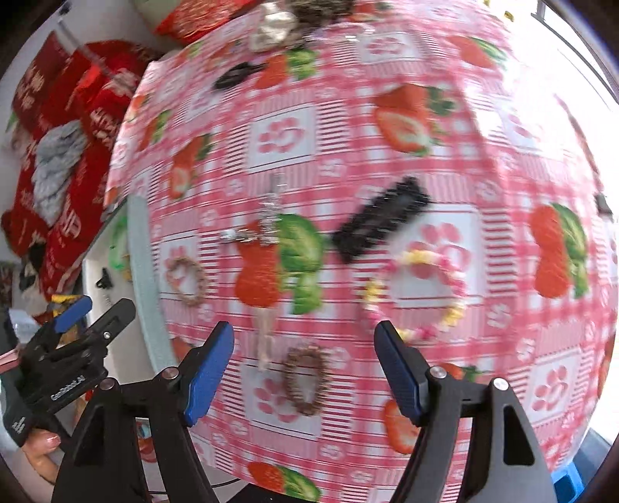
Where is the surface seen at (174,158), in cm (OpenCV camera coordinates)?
(-17.4, -14.2, 26.4)

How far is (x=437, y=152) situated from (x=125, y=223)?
0.395 meters

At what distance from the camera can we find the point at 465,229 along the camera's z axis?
14.2 cm

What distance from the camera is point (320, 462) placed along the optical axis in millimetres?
161

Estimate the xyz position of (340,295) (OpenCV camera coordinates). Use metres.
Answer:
(0.027, 0.022, 0.172)

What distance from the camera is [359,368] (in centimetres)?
16.2

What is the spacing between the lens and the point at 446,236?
5.80 inches

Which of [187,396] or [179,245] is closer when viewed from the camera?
[187,396]

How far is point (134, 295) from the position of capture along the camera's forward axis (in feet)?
0.853

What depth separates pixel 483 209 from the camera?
13.7 cm

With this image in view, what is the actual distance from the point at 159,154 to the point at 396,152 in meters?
0.322

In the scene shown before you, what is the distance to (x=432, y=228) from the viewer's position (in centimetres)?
15.1

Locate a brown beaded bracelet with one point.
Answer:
(306, 383)

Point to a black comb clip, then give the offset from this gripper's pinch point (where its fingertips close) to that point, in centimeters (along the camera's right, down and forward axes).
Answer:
[383, 224], offset (5.5, -6.4, 2.9)

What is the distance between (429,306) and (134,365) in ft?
1.207

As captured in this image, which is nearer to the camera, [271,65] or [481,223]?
[481,223]

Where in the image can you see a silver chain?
[263,228]

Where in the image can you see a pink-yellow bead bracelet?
[418,294]

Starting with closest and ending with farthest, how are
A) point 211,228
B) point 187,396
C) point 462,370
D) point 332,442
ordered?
point 187,396
point 462,370
point 332,442
point 211,228

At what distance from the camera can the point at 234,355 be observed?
7.90 inches

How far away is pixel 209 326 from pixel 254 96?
261 millimetres
